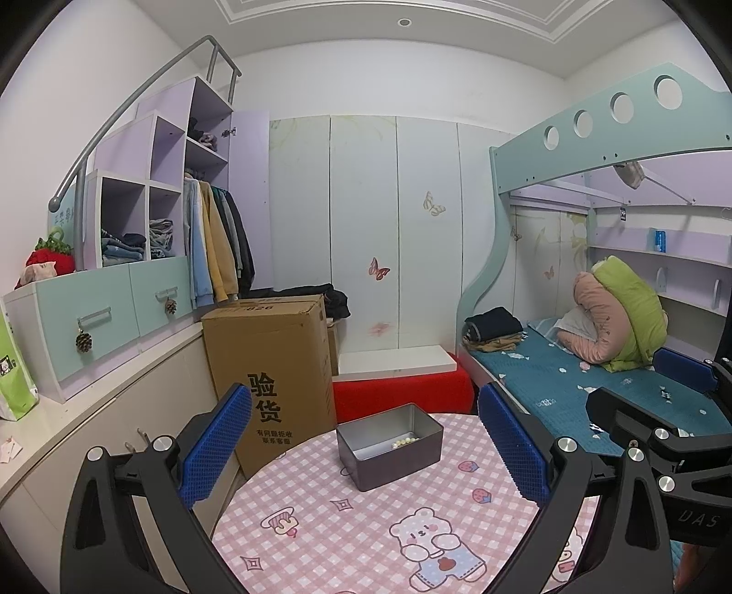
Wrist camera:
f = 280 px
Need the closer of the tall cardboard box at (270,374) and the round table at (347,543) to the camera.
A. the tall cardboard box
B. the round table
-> B
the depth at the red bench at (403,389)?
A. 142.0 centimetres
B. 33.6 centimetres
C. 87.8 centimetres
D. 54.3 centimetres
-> A
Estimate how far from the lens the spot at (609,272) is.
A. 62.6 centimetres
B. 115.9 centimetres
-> B
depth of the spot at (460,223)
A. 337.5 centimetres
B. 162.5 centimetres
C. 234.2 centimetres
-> B
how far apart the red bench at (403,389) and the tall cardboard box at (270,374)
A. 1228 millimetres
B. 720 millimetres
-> B
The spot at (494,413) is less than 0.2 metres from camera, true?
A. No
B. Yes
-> B
